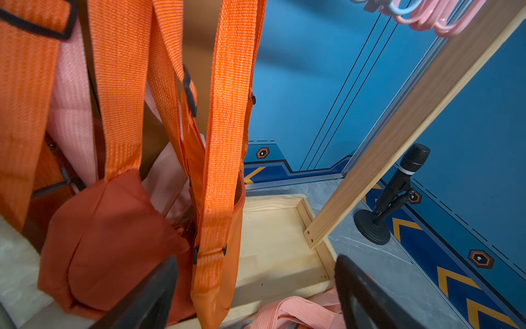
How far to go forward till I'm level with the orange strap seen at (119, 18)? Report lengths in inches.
Approx. 2.9in.

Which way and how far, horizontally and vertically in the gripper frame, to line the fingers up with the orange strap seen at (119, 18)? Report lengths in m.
0.083m left, 0.110m up.

